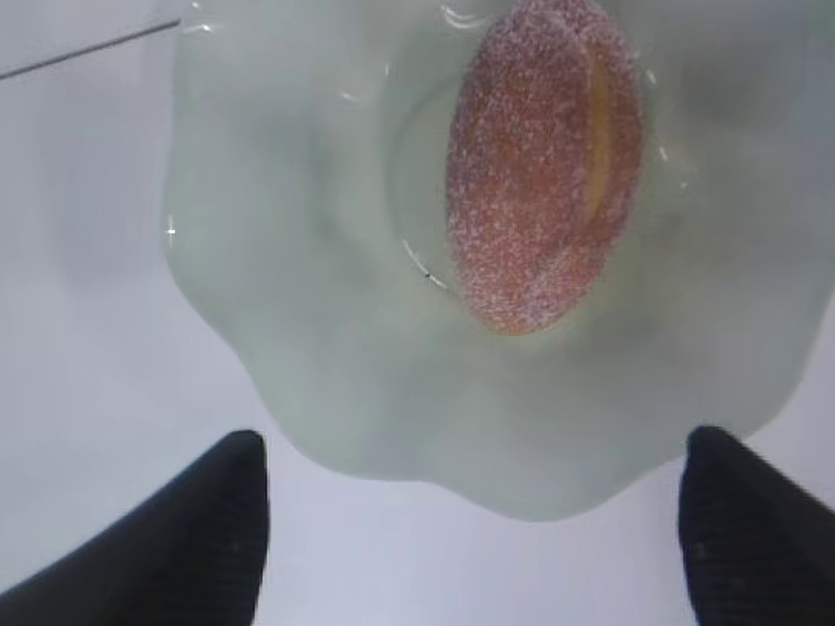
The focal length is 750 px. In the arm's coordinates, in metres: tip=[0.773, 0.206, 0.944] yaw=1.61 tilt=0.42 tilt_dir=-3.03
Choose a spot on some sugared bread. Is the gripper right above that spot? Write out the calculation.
Sugared bread: at (545, 155)
Spot straight below the gripper: (481, 393)
Gap right in the image ≈ 0.019 m
Gap up in the image ≈ 0.073 m
Image right, in the arm's axes = (cos(yaw), sin(yaw)) = (cos(1.61), sin(1.61)) = (-0.039, 0.999)
Image up, in the arm's axes = (-sin(yaw), cos(yaw)) = (-0.999, -0.039)
Move = gap right × image right + gap up × image up = 0.019 × (-0.039, 0.999) + 0.073 × (-0.999, -0.039) = (-0.074, 0.016) m
Target = tip + move = (0.773, 0.206) + (-0.074, 0.016) = (0.699, 0.222) m
Length of the move = √((-0.074)² + 0.016²) = 0.076 m
Lined up (within 0.02 m)? 0.076 ≥ 0.02, so no
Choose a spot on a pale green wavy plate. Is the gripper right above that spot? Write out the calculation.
Pale green wavy plate: at (277, 293)
Spot straight below the gripper: (481, 393)
Gap right in the image ≈ -0.067 m
Gap up in the image ≈ 0.034 m
Image right, in the arm's axes = (cos(yaw), sin(yaw)) = (cos(1.61), sin(1.61)) = (-0.039, 0.999)
Image up, in the arm's axes = (-sin(yaw), cos(yaw)) = (-0.999, -0.039)
Move = gap right × image right + gap up × image up = -0.067 × (-0.039, 0.999) + 0.034 × (-0.999, -0.039) = (-0.031, -0.068) m
Target = tip + move = (0.773, 0.206) + (-0.031, -0.068) = (0.742, 0.138) m
Length of the move = √((-0.031)² + (-0.068)²) = 0.075 m
Lined up (within 0.02 m)? 0.075 ≥ 0.02, so no
